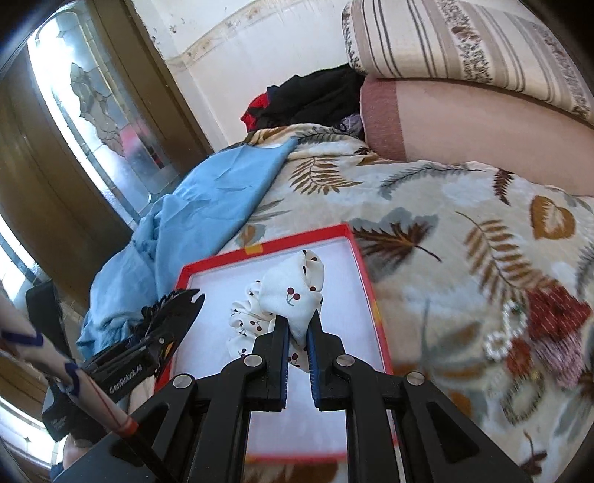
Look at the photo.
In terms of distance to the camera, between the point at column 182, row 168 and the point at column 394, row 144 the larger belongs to the point at column 182, row 168.
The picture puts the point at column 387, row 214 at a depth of 319 mm.
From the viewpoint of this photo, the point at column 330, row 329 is 230 mm away.
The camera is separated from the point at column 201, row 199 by 526 mm.
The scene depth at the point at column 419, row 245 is 262 mm.
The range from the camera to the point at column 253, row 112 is 728 mm.
